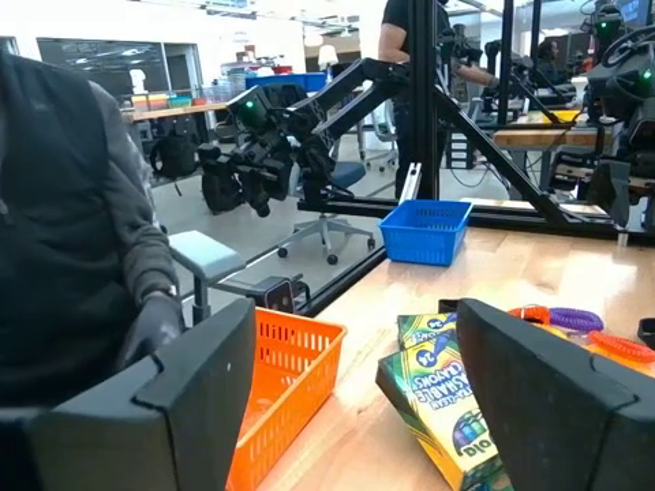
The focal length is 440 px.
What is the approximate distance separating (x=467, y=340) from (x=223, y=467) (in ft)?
0.189

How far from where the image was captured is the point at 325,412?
0.360 meters

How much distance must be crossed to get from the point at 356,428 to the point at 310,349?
0.081 meters

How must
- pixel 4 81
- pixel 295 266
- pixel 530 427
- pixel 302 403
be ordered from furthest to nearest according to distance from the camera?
pixel 295 266, pixel 4 81, pixel 302 403, pixel 530 427

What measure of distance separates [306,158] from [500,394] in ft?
2.770

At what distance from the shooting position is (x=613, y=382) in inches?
2.56

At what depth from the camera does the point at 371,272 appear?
2.069 feet

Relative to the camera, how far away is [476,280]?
1.877 feet

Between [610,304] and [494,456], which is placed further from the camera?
[610,304]

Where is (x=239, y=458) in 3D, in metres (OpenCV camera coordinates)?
(-0.055, 0.133, 0.275)

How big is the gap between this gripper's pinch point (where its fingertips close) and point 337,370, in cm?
31.8

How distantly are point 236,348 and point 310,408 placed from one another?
0.281 meters

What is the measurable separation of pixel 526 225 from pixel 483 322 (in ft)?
2.281

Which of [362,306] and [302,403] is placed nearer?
[302,403]

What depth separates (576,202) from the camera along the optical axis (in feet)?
2.545

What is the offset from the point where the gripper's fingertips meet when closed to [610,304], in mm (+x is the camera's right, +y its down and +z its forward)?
(302, 47, 378)

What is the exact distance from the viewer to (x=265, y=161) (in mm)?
847

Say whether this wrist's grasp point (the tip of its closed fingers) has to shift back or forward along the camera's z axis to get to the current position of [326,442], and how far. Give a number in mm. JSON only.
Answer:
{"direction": "forward", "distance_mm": 219}

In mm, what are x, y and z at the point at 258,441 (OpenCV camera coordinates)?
(-45, 128, 289)

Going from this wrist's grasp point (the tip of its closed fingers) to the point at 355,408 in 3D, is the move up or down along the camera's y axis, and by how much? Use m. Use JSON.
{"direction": "down", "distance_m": 0.115}

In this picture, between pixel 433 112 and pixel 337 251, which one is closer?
pixel 433 112

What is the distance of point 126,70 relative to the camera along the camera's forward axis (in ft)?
12.810

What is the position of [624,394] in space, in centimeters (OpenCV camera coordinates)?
(4.1, 2.1, 6.2)

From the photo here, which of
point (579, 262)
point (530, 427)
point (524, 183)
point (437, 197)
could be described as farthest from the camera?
point (437, 197)

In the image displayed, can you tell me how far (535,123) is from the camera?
6.497 feet

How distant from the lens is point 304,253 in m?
3.089

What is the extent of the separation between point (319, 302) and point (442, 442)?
0.280 m
